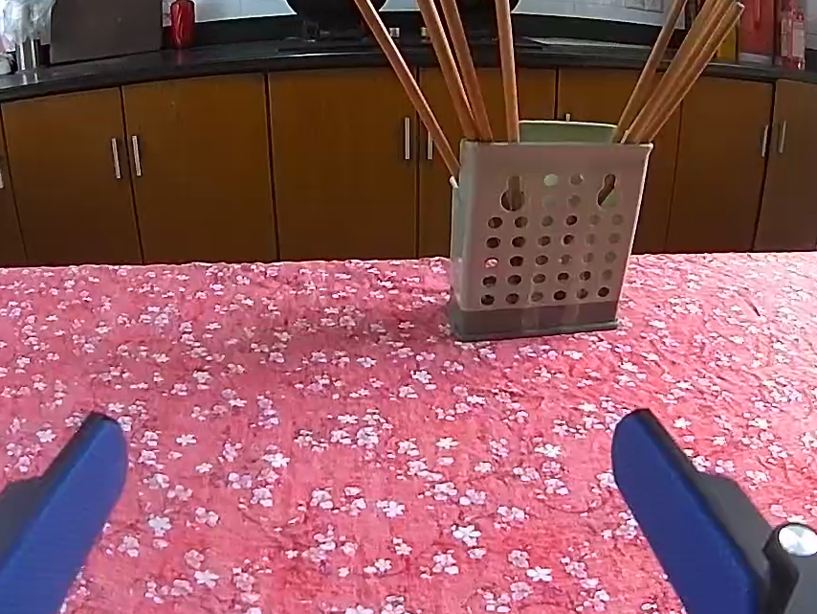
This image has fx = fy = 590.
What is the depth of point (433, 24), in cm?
30.3
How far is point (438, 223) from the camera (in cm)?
161.1
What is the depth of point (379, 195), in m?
1.564
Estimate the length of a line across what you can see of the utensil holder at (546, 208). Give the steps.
True size ≈ 15.6 cm
Edge pixels: (546, 334), (553, 122)
Size in the image = √((553 - 546)² + (334 - 122)²) = 212 px
